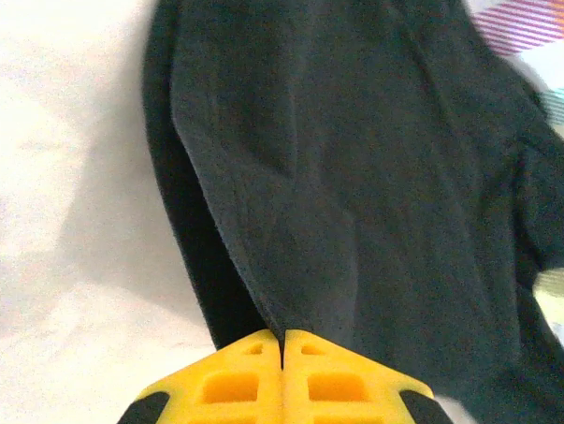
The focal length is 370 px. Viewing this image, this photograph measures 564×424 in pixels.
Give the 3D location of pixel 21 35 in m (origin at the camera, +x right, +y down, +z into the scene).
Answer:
(-0.121, -0.082, 0.168)

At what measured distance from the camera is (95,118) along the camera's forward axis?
0.619 feet

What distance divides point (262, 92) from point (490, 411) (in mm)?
415

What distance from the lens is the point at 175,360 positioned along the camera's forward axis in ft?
0.703

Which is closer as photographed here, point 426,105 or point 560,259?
point 426,105

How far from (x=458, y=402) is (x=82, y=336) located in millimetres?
384

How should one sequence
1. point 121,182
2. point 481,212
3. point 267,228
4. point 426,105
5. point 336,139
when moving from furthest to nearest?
1. point 481,212
2. point 426,105
3. point 336,139
4. point 267,228
5. point 121,182

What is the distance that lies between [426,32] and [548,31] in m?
0.210

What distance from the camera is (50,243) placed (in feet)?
0.573

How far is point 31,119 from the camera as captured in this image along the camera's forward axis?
17.1 cm

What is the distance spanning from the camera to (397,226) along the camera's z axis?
13.59 inches

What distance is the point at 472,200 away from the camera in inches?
17.37

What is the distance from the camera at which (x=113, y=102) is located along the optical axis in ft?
0.638

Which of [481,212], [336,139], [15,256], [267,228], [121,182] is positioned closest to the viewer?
[15,256]

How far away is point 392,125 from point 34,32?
0.291 metres

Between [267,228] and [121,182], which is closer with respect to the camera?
[121,182]

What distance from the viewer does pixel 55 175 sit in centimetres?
17.7

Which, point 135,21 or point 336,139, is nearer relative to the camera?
point 135,21

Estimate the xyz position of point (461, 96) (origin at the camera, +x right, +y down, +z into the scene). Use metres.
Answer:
(0.212, -0.136, 0.433)

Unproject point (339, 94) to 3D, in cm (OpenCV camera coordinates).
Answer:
(5.0, -10.1, 31.5)

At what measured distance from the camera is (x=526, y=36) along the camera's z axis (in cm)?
49.2

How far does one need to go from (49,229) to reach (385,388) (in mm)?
173

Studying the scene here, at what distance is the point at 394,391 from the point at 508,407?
0.456 meters
